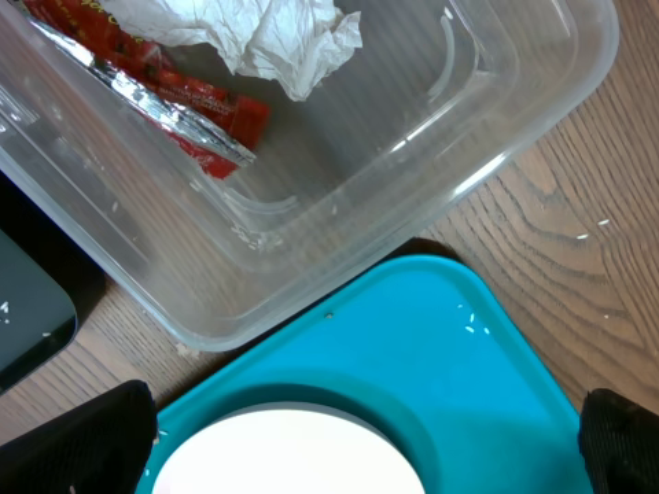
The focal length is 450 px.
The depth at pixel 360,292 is 27.2 cm.
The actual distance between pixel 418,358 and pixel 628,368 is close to 14.4 cm.
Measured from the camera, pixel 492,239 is 26.0 cm away.
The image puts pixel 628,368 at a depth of 28.1 cm.
